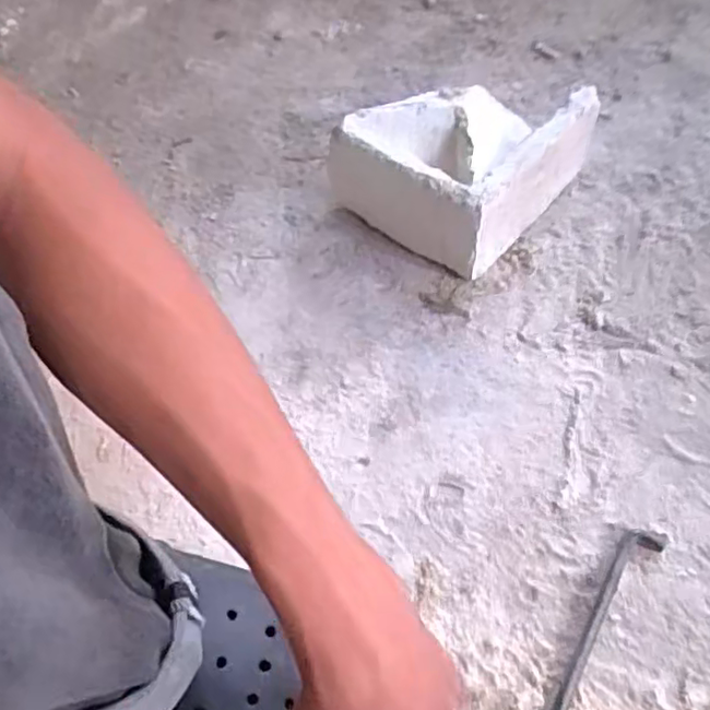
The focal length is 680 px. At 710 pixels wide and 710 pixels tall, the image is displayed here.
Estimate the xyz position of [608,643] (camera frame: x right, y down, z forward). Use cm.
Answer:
(17.9, 20.4, 48.1)

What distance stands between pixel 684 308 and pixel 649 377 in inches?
3.47

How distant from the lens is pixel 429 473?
548 millimetres

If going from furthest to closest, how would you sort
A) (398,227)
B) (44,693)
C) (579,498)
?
(398,227)
(579,498)
(44,693)

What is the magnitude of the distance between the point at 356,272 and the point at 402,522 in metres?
0.250

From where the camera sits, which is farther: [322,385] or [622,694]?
[322,385]

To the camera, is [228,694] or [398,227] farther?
[398,227]

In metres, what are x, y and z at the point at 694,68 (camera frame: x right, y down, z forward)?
(0.398, -0.336, 0.798)

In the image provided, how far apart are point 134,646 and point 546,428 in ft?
1.222

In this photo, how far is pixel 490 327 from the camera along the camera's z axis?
618 millimetres

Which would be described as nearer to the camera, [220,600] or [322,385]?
[220,600]

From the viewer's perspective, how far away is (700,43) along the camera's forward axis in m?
0.826

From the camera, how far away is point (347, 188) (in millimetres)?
675

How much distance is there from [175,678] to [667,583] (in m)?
0.355

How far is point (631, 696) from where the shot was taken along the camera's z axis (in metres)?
0.465

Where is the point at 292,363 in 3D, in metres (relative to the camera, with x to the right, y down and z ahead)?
(-0.056, 0.007, 0.609)

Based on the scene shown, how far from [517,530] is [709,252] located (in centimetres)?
35.5

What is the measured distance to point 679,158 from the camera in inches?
28.64

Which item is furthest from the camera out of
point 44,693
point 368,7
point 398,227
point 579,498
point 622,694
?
point 368,7

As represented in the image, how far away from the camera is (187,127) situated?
782mm

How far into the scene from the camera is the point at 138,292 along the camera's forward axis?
0.260 meters

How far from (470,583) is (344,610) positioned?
27.7cm

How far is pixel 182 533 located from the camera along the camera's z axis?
1.741 ft
